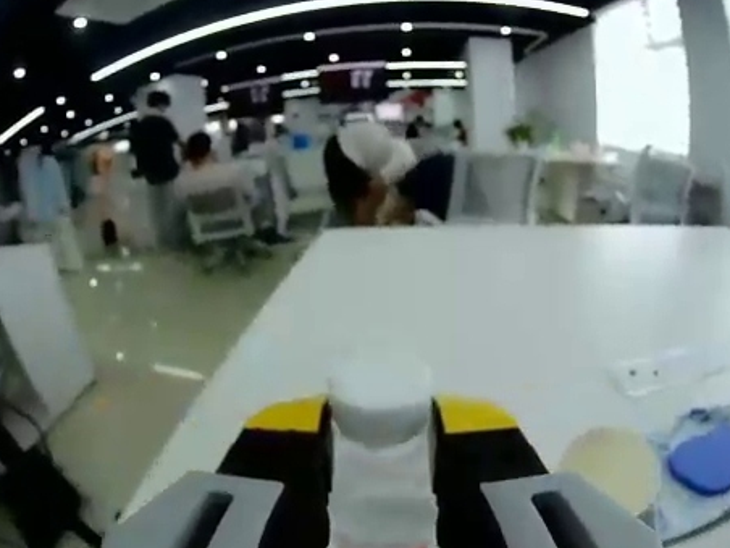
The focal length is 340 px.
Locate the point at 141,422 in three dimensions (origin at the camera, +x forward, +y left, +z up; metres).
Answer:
(1.271, 1.068, -0.727)

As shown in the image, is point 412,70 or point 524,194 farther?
point 412,70

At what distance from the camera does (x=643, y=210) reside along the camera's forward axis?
67.62 inches

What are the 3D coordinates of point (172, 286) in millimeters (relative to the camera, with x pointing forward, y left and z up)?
(2643, 1676, -135)

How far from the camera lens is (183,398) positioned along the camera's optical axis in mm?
1457

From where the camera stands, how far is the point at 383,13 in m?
3.74

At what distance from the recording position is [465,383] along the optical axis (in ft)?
1.06

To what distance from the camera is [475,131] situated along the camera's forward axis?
474.7 cm

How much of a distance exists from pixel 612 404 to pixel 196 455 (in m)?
0.39

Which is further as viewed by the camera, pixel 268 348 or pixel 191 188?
pixel 191 188

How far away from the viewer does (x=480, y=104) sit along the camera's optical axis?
461.2 cm

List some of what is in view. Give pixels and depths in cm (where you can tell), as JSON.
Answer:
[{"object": "round pale lid", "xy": [612, 466], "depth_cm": 13.5}, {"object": "white table", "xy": [525, 303], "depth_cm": 45.4}, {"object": "small clear bottle", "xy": [381, 495]}]

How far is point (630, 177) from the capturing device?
1833mm

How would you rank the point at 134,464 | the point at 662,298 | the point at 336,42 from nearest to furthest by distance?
the point at 662,298 < the point at 134,464 < the point at 336,42

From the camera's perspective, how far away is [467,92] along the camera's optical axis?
469.4 cm

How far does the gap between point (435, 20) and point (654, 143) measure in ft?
11.12

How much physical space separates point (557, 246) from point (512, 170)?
3.030 ft

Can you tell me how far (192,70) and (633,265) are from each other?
613.9 cm
